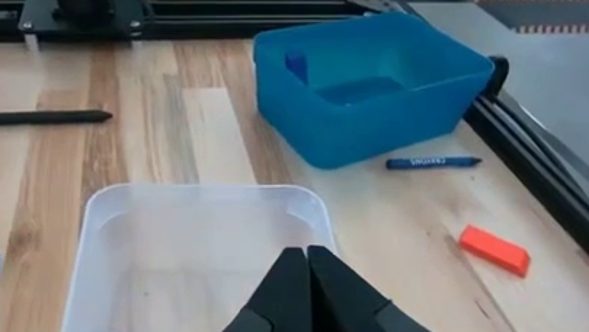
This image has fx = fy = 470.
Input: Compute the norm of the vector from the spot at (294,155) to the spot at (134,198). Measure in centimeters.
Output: 17.3
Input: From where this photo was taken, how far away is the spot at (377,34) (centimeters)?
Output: 49.9
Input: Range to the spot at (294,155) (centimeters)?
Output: 40.3
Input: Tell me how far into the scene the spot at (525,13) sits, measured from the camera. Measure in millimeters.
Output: 3225
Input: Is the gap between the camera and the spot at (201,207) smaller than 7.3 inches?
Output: Nope.
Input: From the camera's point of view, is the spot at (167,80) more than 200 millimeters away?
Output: Yep.
